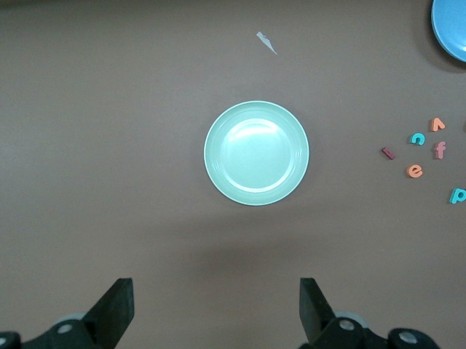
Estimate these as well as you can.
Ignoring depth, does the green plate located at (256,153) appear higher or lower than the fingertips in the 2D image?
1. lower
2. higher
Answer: 2. higher
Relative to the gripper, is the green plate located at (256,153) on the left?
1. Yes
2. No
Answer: 2. No
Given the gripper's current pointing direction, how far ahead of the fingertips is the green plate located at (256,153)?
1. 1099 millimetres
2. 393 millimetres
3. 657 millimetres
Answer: 2. 393 millimetres
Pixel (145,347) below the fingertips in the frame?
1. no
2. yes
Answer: 2. yes
